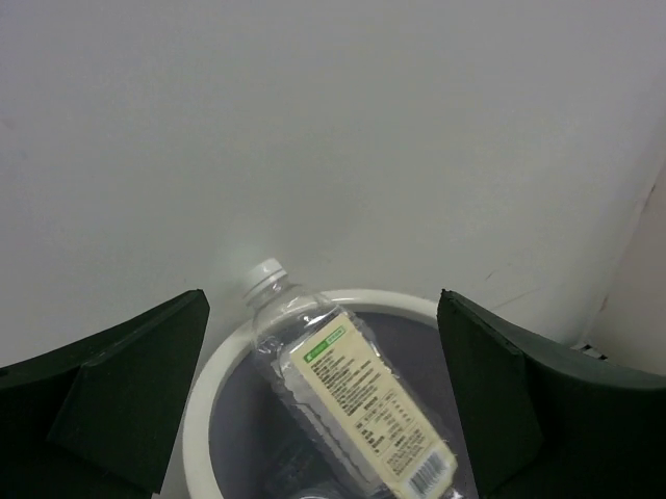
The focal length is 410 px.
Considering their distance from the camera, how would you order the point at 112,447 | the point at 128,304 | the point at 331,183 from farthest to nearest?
the point at 331,183 → the point at 128,304 → the point at 112,447

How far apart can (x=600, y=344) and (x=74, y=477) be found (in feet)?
2.944

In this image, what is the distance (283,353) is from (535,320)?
0.514 m

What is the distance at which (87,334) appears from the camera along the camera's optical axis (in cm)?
30.2

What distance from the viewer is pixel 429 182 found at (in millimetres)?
404

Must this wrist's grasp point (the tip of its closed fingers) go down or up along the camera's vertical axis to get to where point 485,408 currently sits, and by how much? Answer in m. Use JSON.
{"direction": "down", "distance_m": 0.021}

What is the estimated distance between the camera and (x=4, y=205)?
0.792 ft

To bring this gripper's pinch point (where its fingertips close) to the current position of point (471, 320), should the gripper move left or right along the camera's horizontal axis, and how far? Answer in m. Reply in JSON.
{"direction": "right", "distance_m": 0.044}

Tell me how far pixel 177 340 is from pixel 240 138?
7.92 inches

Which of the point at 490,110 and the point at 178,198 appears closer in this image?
the point at 178,198

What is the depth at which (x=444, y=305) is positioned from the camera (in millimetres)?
144

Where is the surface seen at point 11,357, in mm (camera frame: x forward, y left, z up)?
(283, 228, -75)

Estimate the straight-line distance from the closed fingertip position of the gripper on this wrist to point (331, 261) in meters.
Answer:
0.238

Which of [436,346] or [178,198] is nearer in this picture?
[178,198]

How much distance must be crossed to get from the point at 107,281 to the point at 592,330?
0.828 m

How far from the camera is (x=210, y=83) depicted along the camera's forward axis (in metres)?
0.268

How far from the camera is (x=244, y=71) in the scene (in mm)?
274

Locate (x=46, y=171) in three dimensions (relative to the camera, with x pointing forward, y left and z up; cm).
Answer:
(24.4, 17.6, 4.8)

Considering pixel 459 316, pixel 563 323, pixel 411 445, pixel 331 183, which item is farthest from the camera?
pixel 563 323

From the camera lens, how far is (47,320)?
284 mm

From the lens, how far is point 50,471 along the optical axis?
0.235 feet

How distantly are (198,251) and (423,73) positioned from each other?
0.780ft

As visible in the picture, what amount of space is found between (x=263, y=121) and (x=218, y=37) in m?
0.061

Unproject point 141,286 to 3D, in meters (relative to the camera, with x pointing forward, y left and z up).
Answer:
(0.306, 0.148, -0.028)

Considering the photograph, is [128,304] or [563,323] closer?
[128,304]

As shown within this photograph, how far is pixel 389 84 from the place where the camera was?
334 millimetres

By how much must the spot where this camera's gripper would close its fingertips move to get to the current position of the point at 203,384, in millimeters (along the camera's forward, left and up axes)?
(136, 87, -76)
